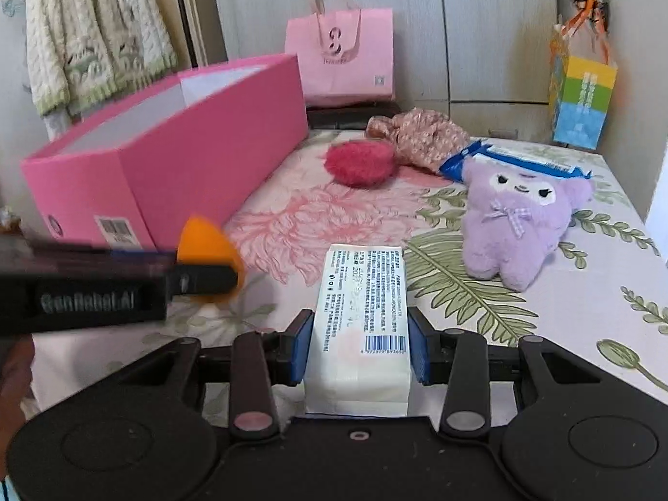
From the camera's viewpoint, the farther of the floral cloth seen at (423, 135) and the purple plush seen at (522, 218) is the floral cloth.
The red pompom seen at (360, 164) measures 4.5 cm across.
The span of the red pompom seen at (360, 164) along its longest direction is 6.8 cm.
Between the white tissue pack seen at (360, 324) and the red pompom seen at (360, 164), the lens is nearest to the white tissue pack.
